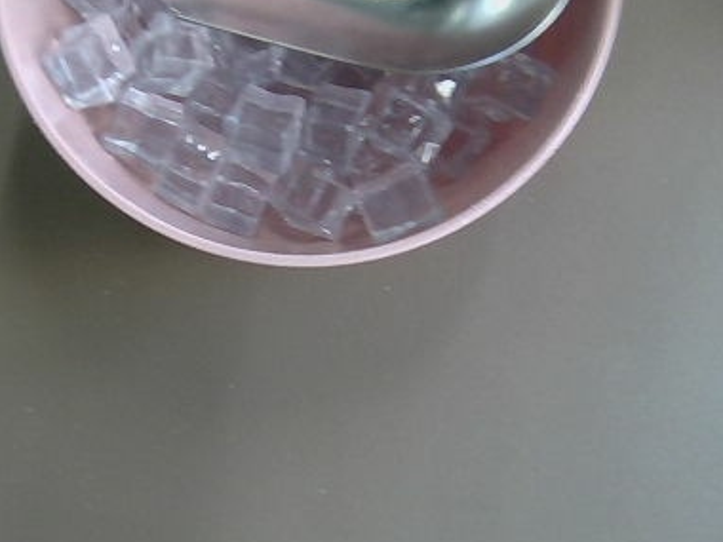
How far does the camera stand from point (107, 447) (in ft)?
1.129

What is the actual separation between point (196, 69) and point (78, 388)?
5.30 inches

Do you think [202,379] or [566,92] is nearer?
[566,92]

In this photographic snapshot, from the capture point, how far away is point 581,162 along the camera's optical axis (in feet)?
1.263

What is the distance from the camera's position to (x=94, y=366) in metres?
0.348

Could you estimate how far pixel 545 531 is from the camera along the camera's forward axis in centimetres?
36.2

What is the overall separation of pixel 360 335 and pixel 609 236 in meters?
0.113

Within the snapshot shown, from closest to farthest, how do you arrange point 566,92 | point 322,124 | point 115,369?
point 566,92 → point 322,124 → point 115,369

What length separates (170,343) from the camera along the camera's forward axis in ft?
1.157

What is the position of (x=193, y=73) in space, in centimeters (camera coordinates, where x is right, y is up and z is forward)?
(-6.1, 7.2, 32.2)

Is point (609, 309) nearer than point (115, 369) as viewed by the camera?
No

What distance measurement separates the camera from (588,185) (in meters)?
0.384

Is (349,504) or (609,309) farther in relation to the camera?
(609,309)

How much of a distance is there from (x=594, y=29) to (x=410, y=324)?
0.132 metres

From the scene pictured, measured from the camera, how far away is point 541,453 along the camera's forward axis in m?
0.366

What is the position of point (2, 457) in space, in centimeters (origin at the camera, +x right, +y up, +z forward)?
(-14.4, -7.5, 33.8)

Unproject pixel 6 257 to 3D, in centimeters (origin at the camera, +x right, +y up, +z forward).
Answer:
(-14.5, 0.6, 34.9)

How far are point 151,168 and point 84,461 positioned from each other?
0.124 meters

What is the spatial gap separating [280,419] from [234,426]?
0.062 ft

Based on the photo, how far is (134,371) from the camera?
34.9 centimetres

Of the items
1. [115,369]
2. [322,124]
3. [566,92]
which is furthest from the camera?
[115,369]

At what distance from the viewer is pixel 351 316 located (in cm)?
36.4

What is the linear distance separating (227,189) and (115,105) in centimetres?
4.9
